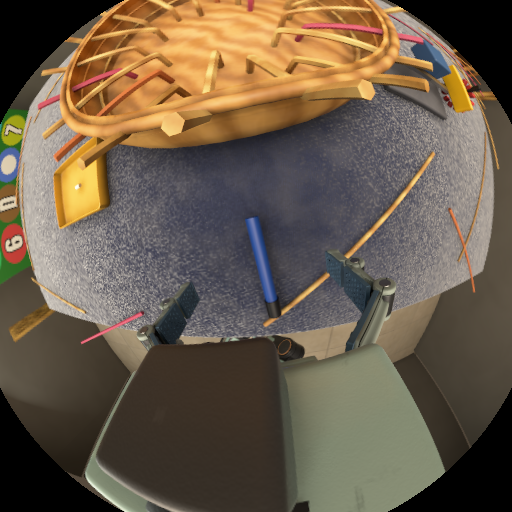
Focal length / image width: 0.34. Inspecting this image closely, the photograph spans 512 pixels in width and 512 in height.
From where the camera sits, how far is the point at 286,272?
22.6cm

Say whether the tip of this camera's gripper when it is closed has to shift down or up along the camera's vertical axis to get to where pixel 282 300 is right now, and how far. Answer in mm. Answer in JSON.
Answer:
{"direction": "down", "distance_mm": 42}

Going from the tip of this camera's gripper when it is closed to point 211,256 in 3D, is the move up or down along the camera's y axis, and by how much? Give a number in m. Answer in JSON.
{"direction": "up", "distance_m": 0.021}

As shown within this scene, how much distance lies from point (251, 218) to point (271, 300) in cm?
10.8

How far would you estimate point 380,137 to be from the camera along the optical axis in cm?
15.6

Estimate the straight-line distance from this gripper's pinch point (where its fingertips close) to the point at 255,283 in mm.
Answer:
63

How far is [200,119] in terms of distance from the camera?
2.50 inches

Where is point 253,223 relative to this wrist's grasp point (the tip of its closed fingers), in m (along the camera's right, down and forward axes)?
(-0.006, -0.058, 0.018)

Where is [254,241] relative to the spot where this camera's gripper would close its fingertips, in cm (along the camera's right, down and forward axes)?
(-0.4, -3.8, 2.5)

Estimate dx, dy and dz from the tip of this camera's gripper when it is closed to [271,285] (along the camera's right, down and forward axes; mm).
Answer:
(17, 15, 44)

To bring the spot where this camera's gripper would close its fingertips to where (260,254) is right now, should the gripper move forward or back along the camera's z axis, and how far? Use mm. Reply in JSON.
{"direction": "forward", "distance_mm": 29}

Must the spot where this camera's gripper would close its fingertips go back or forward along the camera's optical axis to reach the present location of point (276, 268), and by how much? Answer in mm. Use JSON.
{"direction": "forward", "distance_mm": 53}

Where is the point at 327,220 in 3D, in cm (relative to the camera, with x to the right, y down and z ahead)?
(8.9, -4.4, 20.1)

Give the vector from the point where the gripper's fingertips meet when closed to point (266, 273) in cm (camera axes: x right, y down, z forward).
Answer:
(1.0, -0.1, 3.8)

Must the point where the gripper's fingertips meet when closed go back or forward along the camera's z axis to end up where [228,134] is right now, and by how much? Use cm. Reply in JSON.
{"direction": "back", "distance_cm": 4.9}

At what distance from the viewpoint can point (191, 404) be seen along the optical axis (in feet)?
0.061

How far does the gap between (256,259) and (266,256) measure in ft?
0.041

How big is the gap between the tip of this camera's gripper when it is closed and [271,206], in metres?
0.086

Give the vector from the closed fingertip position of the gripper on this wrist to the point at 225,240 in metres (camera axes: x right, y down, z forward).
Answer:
(-0.041, -0.041, 0.042)
